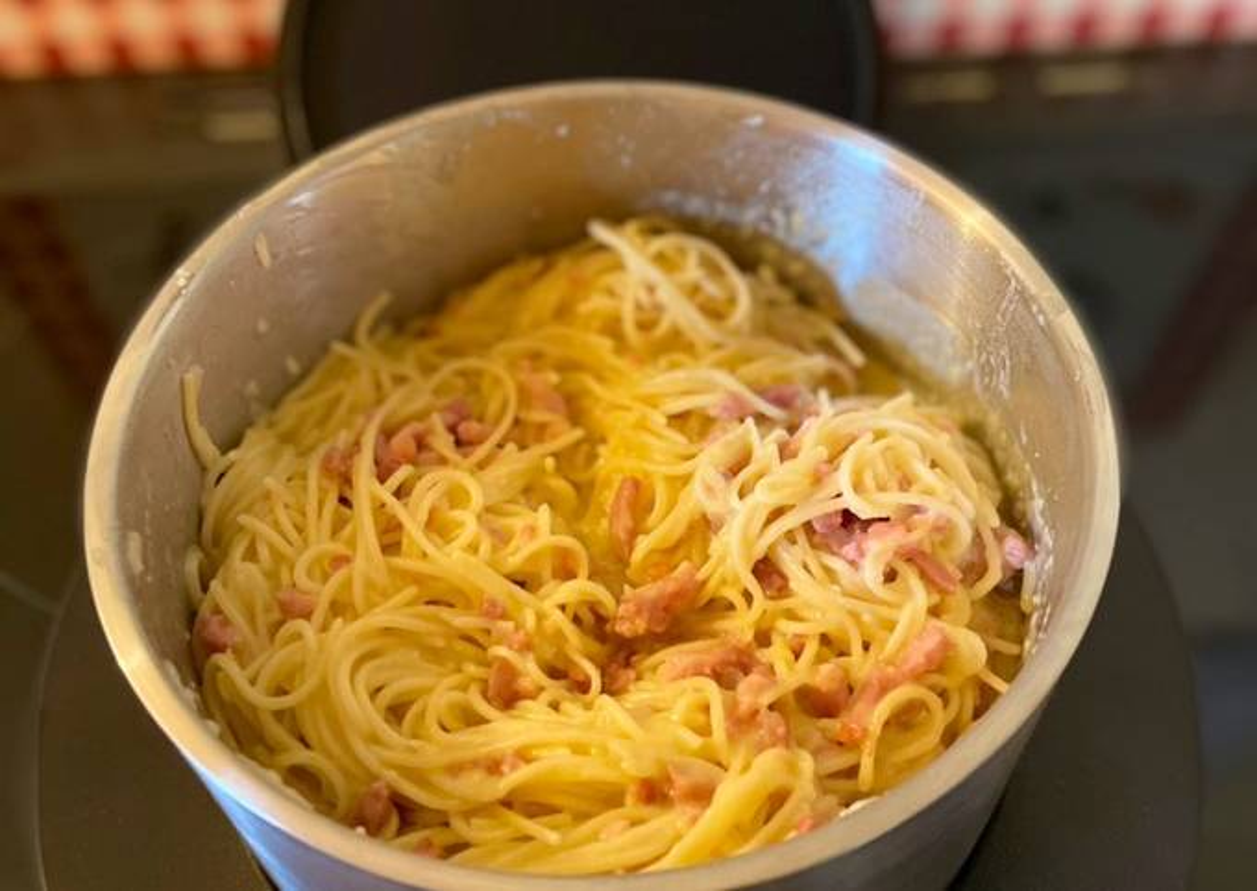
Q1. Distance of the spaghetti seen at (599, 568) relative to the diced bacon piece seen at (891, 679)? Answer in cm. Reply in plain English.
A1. Best guess: 7.5 centimeters.

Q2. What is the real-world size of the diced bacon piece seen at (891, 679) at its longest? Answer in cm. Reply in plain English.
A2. 3.1 centimeters, roughly.

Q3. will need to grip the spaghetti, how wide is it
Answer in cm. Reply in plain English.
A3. Looks like 18.3 centimeters.

